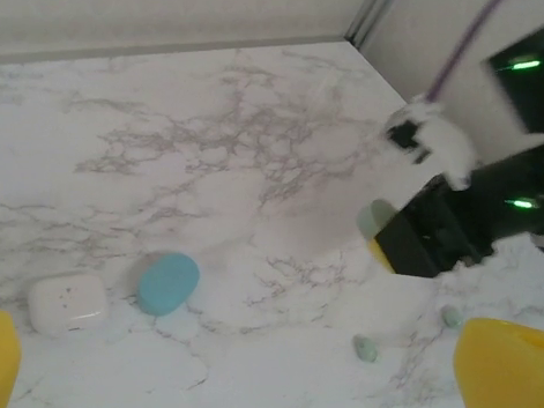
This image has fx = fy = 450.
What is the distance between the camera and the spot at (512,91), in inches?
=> 11.7 in
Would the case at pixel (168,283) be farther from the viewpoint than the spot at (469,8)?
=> No
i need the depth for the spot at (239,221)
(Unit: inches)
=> 18.9 in
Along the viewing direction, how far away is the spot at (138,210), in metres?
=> 0.438 m
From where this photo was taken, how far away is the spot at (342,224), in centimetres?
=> 53.6 cm
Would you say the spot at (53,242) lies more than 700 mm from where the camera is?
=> No
